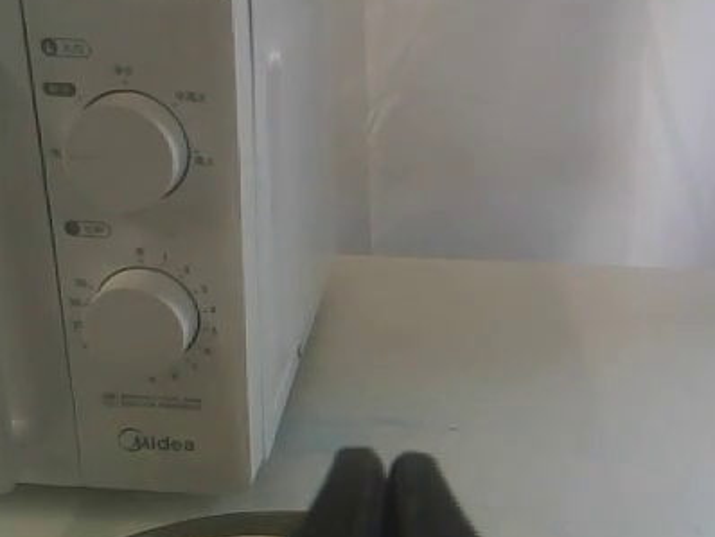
[request] distance the spot at pixel (106, 237) and the spot at pixel (599, 166)
Answer in millimetres. No need to be exact.
[reply] about 600 mm
[request] what depth is the spot at pixel (602, 327) at
Answer in millimetres. No need to be exact.
[reply] about 684 mm
[request] Of the two, the spot at pixel (701, 521) and the spot at pixel (117, 22), which is closest to the camera?
[reply] the spot at pixel (117, 22)
